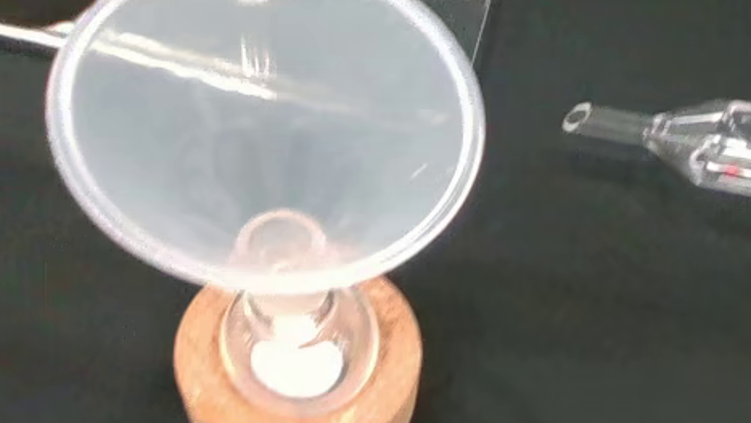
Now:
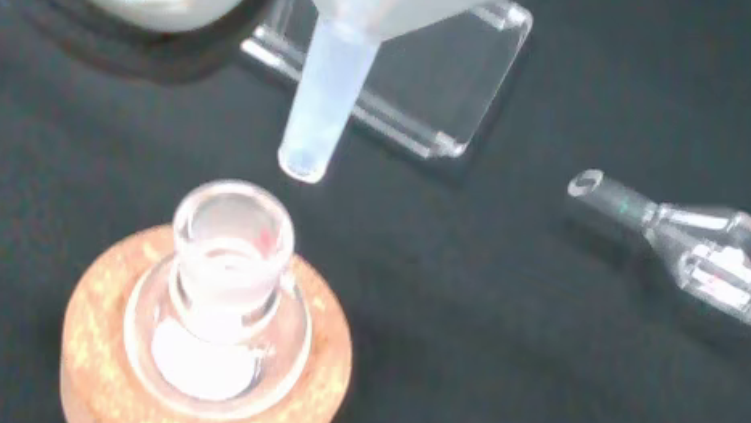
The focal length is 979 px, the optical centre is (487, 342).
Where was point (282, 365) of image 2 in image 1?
[360, 353]
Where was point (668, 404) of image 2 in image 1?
[708, 293]
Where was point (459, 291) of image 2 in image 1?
[495, 247]
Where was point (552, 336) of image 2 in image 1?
[588, 263]
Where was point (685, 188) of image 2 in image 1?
[679, 91]
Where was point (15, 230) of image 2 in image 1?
[115, 304]
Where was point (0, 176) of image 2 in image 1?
[90, 262]
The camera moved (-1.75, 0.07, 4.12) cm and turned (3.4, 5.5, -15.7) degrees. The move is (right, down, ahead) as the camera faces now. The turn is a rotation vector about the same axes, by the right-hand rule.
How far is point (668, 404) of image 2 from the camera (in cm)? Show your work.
In image 1: (708, 293)
Lens distortion: small
Without the rotation = (708, 293) rotated by (-3.4, -5.5, 15.7) degrees = (609, 399)
Parallax in x = 609 - 668 = -59 px
Pixels from centre = 609 - 487 = 122 px
Depth = (focal length · move right - pixels from centre · move ahead) / parallax = (979 · (-1.75) - 122 · 4.12) / (-59) = (-1713.25 - 502.64) / (-59) = -2215.89 / (-59) = 37.6 cm
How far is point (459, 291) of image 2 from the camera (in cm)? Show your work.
In image 1: (495, 247)
Lens distortion: small
Without the rotation = (495, 247) rotated by (-3.4, -5.5, 15.7) degrees = (420, 297)
Parallax in x = 420 - 459 = -39 px
Pixels from centre = 420 - 487 = -67 px
Depth = (focal length · move right - pixels from centre · move ahead) / parallax = (979 · (-1.75) - (-67) · 4.12) / (-39) = (-1713.25 - (-276.04)) / (-39) = -1437.21 / (-39) = 36.9 cm
